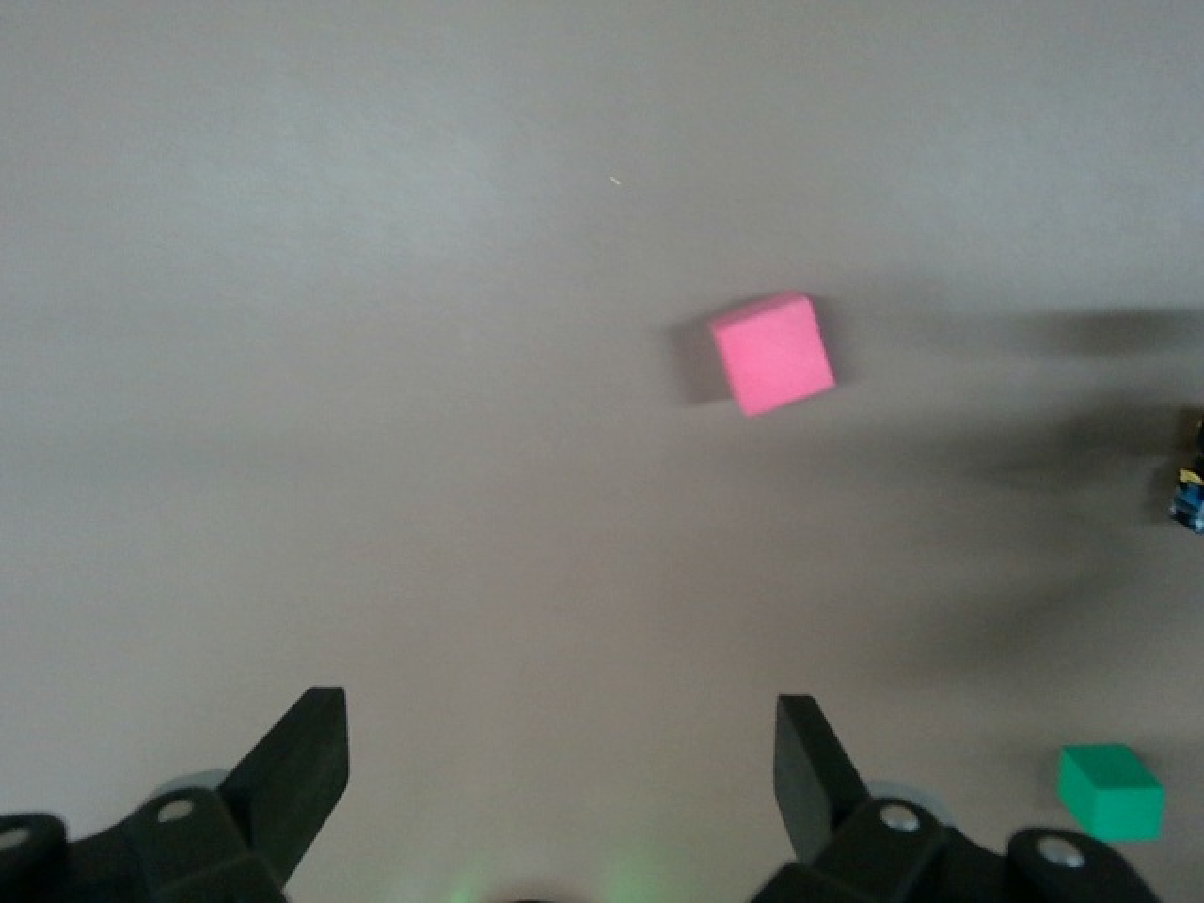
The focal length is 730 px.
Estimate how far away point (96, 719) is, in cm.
63.7
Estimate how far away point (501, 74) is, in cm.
47.2
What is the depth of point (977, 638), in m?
0.573
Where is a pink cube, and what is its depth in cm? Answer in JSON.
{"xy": [772, 347], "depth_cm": 45.6}
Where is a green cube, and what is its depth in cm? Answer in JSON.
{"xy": [1110, 791], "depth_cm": 55.5}
